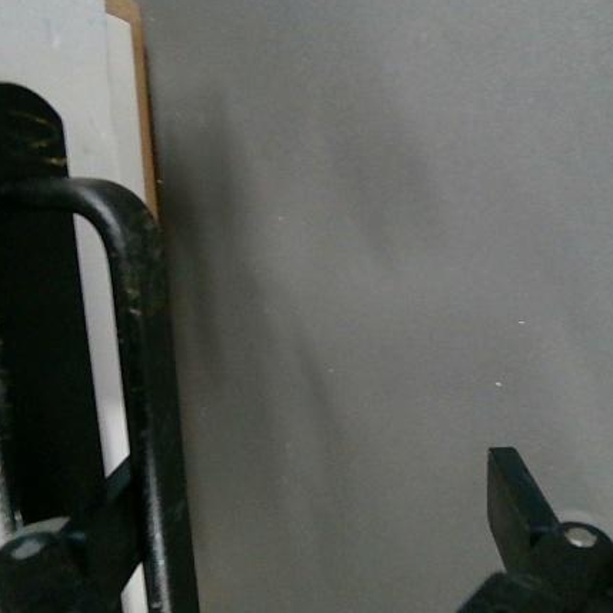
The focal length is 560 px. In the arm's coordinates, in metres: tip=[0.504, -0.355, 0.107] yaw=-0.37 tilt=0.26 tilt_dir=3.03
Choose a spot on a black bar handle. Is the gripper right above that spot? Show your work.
Black bar handle: at (143, 399)
Spot straight below the gripper: (400, 365)
Error right in the image: about -0.025 m
Error up in the image: about 0.043 m (measured in the arm's xy plane; from this camera angle, the point appears below the landing spot)
Image right, in the arm's axes = (cos(yaw), sin(yaw)) = (cos(-0.37), sin(-0.37)) = (0.932, -0.362)
Image up, in the arm's axes = (-sin(yaw), cos(yaw)) = (0.362, 0.932)
Move = error right * image right + error up * image up = -0.025 * (0.932, -0.362) + 0.043 * (0.362, 0.932) = (-0.008, 0.049) m
Target = tip + move = (0.504, -0.355) + (-0.008, 0.049) = (0.496, -0.306) m
Length of the move = sqrt((-0.008)^2 + 0.049^2) = 0.050 m
Lined up (within 0.02 m)? 0.050 >= 0.02, so no
